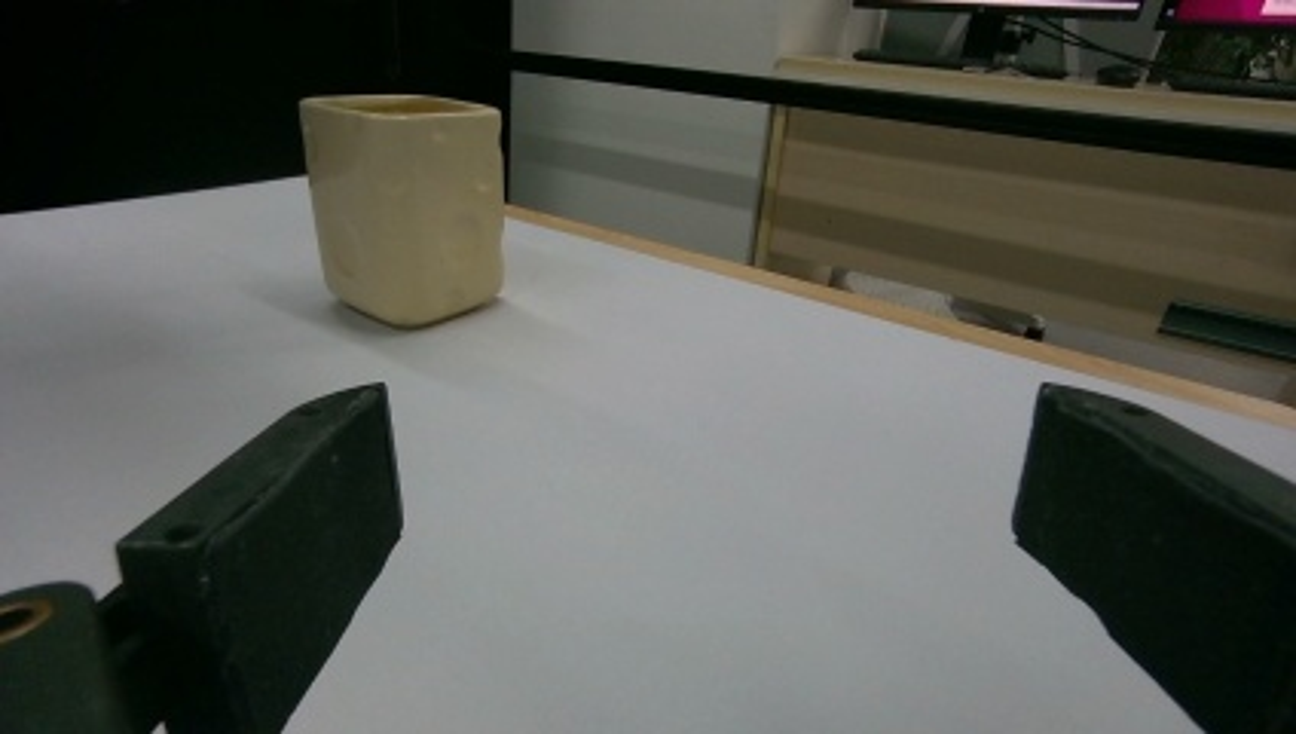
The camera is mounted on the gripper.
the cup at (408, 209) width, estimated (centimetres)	9.9
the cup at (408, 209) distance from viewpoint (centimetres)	32.3
